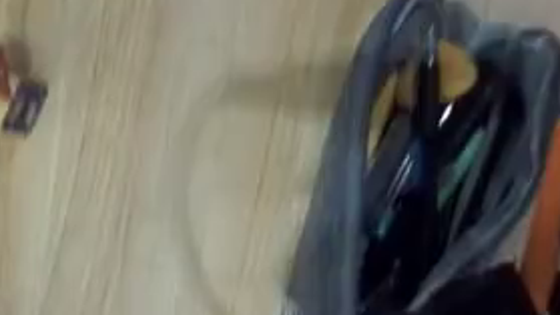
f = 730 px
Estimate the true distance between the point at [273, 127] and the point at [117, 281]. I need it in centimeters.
12.7 cm
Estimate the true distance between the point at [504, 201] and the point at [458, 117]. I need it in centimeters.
4.8 cm
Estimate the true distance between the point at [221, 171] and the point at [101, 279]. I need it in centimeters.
9.4 cm
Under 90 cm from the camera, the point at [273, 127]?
yes
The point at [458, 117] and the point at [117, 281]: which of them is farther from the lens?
the point at [117, 281]
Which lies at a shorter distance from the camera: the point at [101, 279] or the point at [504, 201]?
the point at [504, 201]
